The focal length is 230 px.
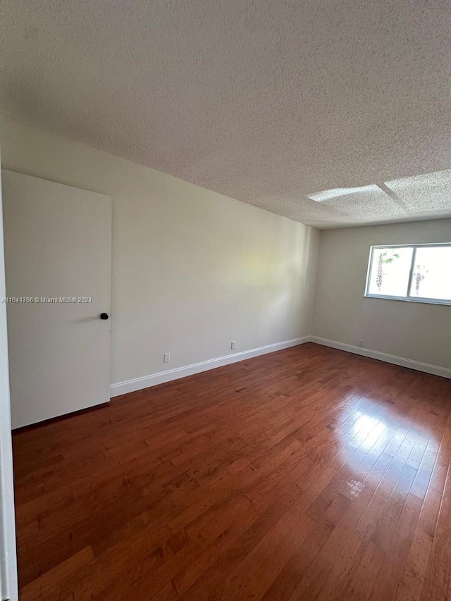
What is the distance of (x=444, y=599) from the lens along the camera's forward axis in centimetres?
107

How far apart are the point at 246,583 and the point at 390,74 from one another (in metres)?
2.63

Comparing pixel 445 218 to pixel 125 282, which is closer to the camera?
pixel 125 282

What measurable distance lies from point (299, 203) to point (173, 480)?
11.6ft

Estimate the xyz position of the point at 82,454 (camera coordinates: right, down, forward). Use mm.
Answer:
(-1087, 1170, 1759)

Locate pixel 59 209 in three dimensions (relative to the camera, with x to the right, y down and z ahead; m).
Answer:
(-1.43, -0.78, 2.00)

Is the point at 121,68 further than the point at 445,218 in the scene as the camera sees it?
No

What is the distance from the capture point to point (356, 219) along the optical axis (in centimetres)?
406

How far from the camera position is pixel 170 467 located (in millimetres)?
1687

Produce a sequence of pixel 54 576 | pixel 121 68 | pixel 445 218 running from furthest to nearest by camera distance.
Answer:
pixel 445 218
pixel 121 68
pixel 54 576

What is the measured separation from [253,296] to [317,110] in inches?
106

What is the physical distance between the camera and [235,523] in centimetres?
133

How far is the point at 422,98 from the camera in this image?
1.38m

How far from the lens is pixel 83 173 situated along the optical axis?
2.18m

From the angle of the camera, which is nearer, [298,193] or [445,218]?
[298,193]

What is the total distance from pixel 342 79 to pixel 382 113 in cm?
46

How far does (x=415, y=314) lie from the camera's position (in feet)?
13.0

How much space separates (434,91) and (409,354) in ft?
13.0

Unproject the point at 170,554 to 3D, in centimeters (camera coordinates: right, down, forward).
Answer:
(-28, 128, 117)

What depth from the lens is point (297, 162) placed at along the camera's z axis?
7.30ft

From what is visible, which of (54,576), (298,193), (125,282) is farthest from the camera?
(298,193)

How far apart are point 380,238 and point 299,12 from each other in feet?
13.9

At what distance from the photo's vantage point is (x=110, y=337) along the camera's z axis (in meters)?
2.41
